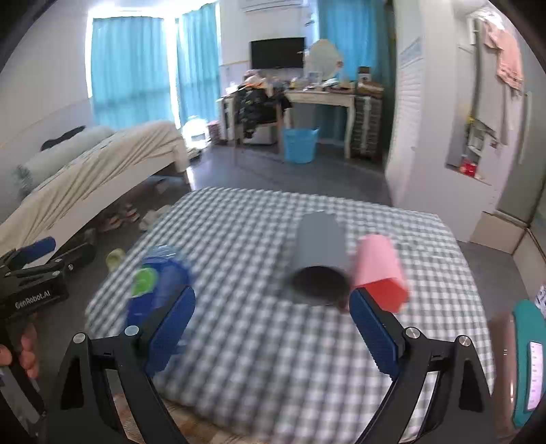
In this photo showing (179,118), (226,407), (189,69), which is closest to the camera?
(226,407)

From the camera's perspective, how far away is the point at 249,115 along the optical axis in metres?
1.498

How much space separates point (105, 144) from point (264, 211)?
1380 mm

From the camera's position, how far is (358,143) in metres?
1.979

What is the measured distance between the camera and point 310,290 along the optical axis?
0.239 m

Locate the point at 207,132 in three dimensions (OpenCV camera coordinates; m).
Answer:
(-0.905, -1.357, 2.605)

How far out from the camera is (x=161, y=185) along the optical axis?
5.240 ft

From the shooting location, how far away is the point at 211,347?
0.623 ft

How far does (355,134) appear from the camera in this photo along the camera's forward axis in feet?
6.354

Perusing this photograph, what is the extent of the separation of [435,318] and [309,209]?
11.14 inches

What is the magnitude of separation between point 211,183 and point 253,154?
2.491ft

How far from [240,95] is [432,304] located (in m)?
1.805

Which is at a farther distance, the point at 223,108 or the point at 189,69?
the point at 189,69

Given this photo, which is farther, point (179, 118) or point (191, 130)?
point (179, 118)

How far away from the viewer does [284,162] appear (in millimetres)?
1985

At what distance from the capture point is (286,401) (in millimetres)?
144

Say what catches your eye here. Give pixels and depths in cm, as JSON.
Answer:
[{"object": "grey cup", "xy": [320, 249], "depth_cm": 20.8}, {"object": "pink cup", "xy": [377, 266], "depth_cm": 19.5}, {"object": "blue bottle", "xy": [157, 283], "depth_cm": 17.6}, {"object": "checked tablecloth", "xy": [259, 342], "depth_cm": 19.6}]

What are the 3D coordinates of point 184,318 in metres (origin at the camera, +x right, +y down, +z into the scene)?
(-0.044, 0.044, 0.091)
